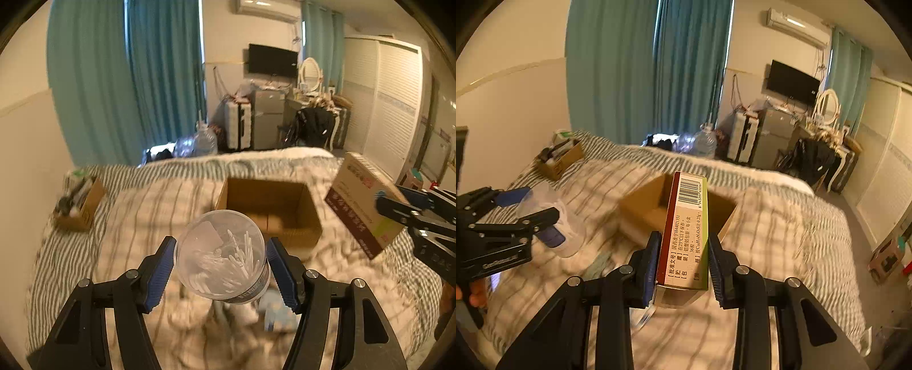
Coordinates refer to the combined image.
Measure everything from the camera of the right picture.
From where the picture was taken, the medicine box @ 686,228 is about 10.8 cm away.
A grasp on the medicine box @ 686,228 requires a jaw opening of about 2.7 cm.
